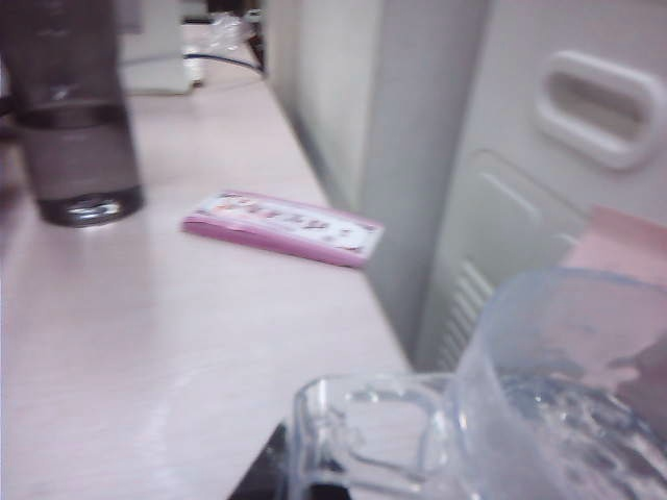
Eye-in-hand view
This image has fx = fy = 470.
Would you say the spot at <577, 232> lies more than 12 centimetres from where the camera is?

yes

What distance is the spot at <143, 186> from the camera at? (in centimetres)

In this image, the depth of the spot at <143, 186> is roughly 37.2 centimetres.

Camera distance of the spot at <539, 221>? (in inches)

The spot at <539, 221> has a depth from the camera of 11.2 inches.

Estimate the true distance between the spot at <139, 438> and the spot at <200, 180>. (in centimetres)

The vector from the spot at <139, 438> to the spot at <200, 180> has a length of 24.0 centimetres.

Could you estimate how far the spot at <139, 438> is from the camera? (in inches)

Along the camera's viewing axis, the spot at <139, 438> is 7.5 inches out.

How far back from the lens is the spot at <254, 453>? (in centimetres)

In camera coordinates, the spot at <254, 453> has a depth of 18.7 centimetres.

